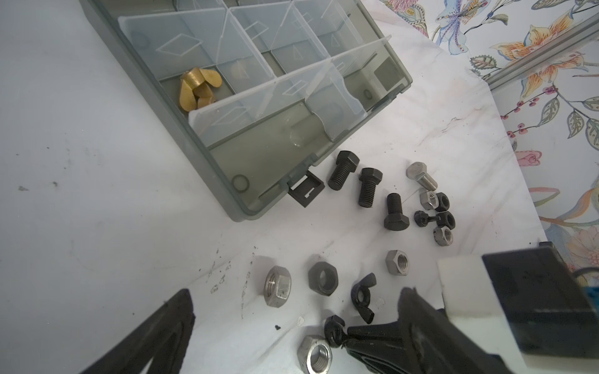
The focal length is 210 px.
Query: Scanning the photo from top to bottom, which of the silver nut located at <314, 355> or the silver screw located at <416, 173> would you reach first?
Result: the silver screw
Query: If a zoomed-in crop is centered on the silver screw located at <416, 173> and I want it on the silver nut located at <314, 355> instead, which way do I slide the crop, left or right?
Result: left
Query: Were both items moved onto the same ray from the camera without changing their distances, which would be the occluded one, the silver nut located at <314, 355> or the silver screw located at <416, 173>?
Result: the silver screw
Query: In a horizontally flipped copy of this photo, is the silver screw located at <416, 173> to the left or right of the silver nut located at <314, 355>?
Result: left
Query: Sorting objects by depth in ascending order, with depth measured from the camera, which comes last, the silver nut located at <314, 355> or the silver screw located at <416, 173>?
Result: the silver screw
